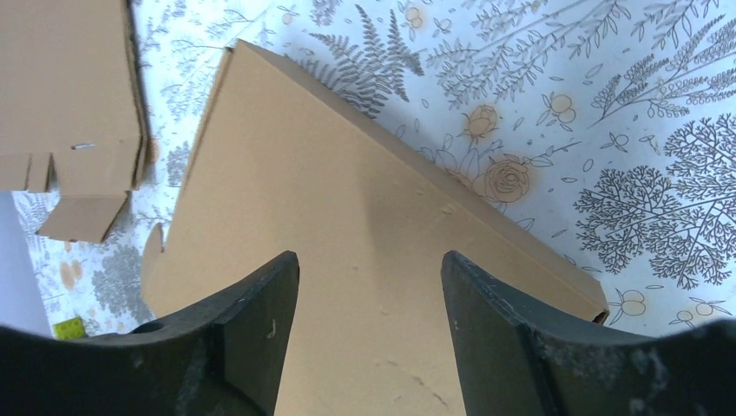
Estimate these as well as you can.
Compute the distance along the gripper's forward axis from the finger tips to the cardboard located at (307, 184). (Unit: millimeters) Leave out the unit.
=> 75
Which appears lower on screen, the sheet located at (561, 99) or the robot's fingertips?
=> The robot's fingertips
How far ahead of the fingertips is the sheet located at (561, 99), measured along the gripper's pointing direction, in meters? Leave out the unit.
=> 0.100
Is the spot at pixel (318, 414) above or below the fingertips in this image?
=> Below
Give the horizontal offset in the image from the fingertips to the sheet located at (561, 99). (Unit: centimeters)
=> 10.7 right
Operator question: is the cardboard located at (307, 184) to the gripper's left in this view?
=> Yep
